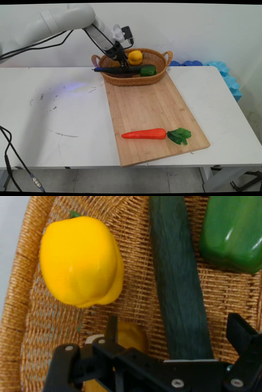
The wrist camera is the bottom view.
Operator: How far apart are the yellow bell pepper at (80, 262) and the long dark green cucumber at (176, 269) in real space, point to point in centimetres? No need to be exact. Don't use digits.
Robot: Eight centimetres
Operator: Measure the width of the yellow bell pepper at (80, 262) from the image. Measure in centimetres. No need to be exact. Don't use digits.
Robot: Seven centimetres
Operator: Compute the depth of the long dark green cucumber at (176, 269) in camera coordinates. Measure in centimetres. No need to be exact. Don't use digits.
Robot: Twenty-one centimetres
